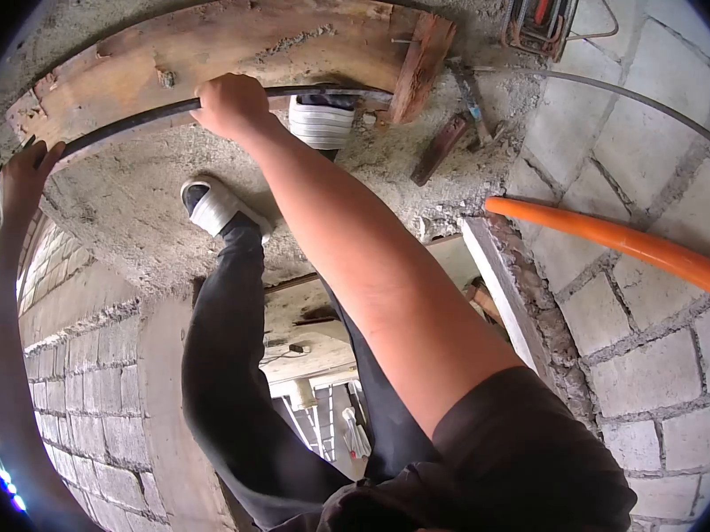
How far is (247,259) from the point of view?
0.510 m

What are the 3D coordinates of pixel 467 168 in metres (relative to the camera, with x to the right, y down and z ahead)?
(0.333, -0.289, 0.722)

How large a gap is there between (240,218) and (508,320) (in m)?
0.799

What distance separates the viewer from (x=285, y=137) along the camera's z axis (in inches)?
10.06

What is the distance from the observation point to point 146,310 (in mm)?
763

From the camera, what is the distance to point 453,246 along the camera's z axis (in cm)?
137.6

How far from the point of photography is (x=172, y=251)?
0.667m

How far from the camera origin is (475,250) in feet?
2.788

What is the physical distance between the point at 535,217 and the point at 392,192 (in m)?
0.463

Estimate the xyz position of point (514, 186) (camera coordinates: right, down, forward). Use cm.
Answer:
(52.7, -26.7, 76.7)

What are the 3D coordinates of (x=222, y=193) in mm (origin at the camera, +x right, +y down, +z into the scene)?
(-302, -164, 554)

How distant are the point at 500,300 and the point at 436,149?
0.495m

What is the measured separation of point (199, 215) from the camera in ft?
1.800

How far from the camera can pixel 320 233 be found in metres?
0.227

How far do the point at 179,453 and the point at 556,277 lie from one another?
122.7 centimetres

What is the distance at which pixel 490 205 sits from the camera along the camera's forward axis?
872 millimetres
